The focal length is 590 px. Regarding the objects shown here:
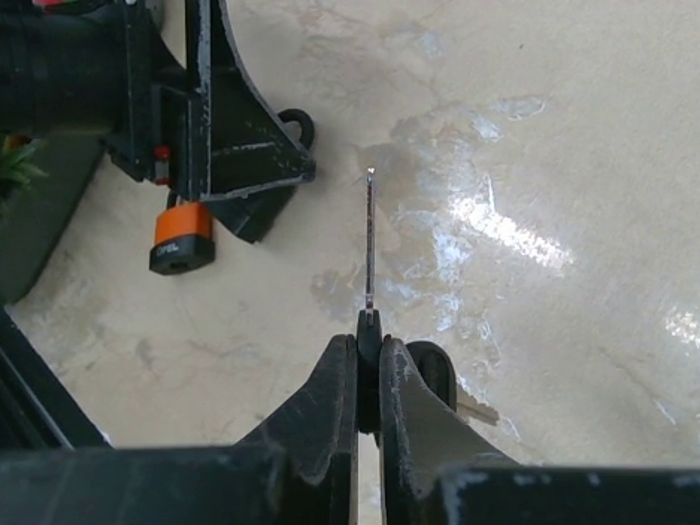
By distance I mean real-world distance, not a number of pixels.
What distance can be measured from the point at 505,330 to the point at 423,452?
0.751 feet

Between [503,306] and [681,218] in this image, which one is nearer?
[681,218]

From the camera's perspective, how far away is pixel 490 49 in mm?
334

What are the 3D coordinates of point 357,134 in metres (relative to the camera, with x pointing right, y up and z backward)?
(0.005, 0.080, -0.370)

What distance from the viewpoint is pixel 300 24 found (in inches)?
16.49

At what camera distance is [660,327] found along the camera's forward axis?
255 mm

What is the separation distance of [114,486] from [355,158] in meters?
0.34

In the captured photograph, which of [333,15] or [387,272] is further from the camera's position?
[333,15]

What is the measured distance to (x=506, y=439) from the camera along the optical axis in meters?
0.28

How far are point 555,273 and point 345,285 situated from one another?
12.2cm

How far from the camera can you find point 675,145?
0.27 meters

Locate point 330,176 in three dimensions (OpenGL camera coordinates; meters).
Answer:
(-0.012, 0.054, -0.373)

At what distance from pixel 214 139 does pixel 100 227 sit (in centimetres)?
23.8

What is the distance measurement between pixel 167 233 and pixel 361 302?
15.3 centimetres

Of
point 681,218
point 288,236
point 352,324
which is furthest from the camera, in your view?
point 288,236

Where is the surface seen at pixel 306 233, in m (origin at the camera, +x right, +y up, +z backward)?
(-0.027, 0.018, -0.374)

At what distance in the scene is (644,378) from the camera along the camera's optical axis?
254 mm

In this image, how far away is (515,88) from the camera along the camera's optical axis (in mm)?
320

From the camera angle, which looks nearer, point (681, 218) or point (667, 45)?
point (681, 218)

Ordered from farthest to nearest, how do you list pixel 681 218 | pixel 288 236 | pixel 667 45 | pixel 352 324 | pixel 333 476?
pixel 288 236 → pixel 352 324 → pixel 667 45 → pixel 681 218 → pixel 333 476

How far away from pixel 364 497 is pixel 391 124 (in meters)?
0.22

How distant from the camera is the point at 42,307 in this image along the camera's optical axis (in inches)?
19.92

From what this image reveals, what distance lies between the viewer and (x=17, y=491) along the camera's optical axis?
33mm
